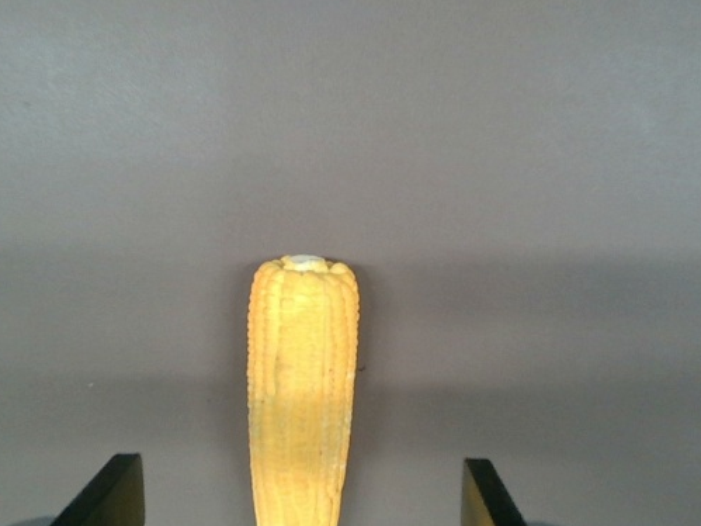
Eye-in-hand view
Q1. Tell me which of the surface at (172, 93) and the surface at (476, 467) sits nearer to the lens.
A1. surface at (476, 467)

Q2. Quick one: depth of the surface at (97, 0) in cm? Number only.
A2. 25.5

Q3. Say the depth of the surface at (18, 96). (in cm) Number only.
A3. 26.2

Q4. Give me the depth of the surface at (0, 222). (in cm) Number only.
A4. 27.2

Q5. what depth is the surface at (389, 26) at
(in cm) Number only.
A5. 25.6

